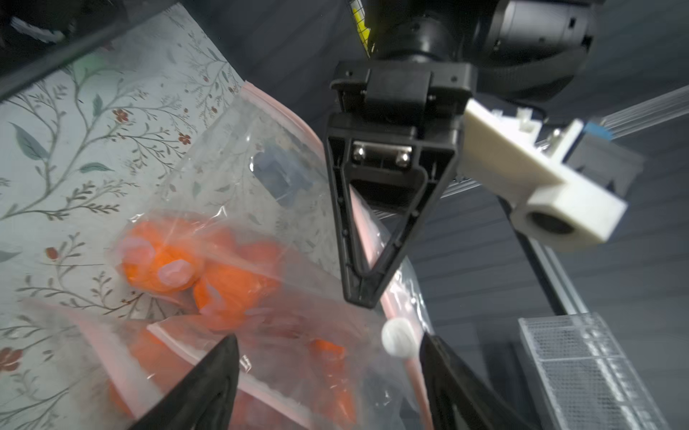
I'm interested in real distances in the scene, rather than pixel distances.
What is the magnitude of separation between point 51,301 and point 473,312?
707mm

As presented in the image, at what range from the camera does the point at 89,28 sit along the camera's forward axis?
279 mm

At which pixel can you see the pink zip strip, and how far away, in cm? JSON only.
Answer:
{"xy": [363, 230], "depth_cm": 13.2}

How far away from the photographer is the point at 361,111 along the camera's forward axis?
0.13 meters

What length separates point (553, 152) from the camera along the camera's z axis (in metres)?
0.13

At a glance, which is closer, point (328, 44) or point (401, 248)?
point (401, 248)

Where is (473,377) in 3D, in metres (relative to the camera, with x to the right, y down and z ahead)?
(0.041, 0.045, 0.070)

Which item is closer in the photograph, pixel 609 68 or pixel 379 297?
pixel 379 297

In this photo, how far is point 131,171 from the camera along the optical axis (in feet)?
0.93

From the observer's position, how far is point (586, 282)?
0.50 m

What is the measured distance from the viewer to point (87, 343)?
0.702 feet

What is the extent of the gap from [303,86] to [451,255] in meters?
0.58

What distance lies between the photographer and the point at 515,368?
494mm

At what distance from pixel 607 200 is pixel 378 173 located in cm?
11.0

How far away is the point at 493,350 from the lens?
528 millimetres

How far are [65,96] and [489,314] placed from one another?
31.17 inches

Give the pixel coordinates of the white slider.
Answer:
(398, 339)

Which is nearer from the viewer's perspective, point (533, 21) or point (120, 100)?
point (533, 21)

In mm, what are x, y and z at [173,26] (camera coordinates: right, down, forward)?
(-268, -289, 403)
